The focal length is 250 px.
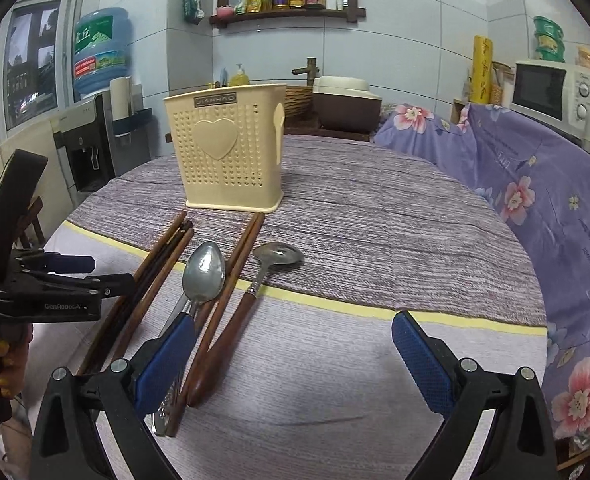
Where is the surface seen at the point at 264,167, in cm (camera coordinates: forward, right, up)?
(26.6, -3.4, 8.2)

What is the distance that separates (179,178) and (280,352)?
14.66 inches

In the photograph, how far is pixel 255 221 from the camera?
276 millimetres

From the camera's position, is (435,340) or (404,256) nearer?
(435,340)

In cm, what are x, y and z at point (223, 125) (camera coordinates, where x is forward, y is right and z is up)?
(23.8, -7.8, 12.5)

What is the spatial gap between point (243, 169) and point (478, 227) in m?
0.320

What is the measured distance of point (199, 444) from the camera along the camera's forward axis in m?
0.097

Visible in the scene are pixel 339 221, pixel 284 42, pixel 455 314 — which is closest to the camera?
pixel 455 314

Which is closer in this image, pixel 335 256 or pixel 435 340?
pixel 435 340

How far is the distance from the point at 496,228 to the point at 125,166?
46.50 inches

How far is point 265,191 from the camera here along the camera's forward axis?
287 millimetres

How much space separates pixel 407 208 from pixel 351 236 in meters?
0.117

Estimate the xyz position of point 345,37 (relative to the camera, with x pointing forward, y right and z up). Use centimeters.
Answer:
(85.8, 24.3, 96.6)

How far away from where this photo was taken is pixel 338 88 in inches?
25.10

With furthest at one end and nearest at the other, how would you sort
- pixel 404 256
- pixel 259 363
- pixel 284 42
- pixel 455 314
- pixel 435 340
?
pixel 284 42 > pixel 404 256 > pixel 455 314 > pixel 259 363 > pixel 435 340

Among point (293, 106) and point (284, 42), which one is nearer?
point (293, 106)

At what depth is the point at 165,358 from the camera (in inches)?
2.92

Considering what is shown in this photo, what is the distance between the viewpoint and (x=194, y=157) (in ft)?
0.886

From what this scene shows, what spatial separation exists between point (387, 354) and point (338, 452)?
0.076 meters

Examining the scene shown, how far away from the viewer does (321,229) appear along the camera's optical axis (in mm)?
272

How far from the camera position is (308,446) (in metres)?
0.100

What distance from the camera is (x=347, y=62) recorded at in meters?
0.935

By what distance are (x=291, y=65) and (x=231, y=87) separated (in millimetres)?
1053
